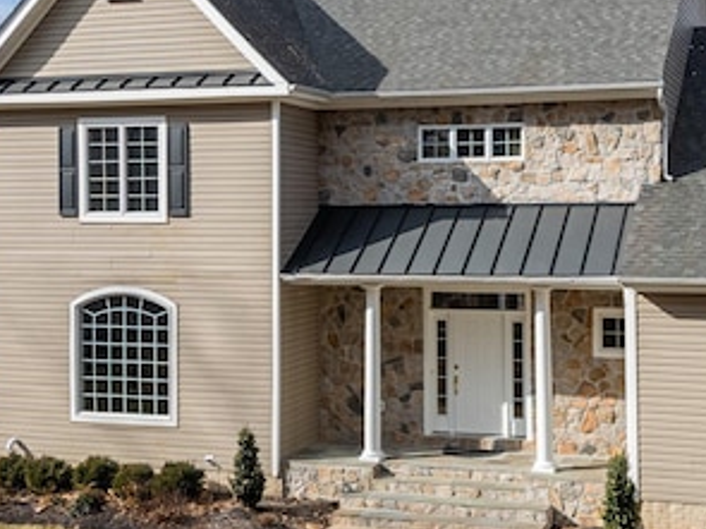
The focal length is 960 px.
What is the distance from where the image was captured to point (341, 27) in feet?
60.5

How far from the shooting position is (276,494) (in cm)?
1610

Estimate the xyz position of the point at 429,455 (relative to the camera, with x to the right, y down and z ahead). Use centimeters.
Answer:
(132, 322, 1639)

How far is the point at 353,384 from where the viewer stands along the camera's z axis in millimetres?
17437

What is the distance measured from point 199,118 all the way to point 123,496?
6.25 metres

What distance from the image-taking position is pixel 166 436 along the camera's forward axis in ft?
55.4

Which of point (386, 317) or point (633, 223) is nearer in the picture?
point (633, 223)

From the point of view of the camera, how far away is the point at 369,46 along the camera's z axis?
1774 cm

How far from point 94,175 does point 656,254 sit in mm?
9630

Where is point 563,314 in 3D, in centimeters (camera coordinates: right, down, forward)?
(353, 84, 1588)

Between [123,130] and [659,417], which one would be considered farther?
[123,130]

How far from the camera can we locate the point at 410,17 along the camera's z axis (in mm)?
18126

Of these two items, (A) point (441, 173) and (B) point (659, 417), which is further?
(A) point (441, 173)

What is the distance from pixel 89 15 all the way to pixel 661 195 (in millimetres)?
10083

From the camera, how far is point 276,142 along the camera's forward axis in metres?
16.0

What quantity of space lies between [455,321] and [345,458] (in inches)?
117

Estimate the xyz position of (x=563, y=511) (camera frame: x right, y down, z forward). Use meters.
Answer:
(3.18, 3.71, 14.42)

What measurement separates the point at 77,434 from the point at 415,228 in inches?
269

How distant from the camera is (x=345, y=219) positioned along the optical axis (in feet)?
55.9

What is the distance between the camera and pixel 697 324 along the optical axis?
43.1 ft

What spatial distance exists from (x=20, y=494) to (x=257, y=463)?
4239mm
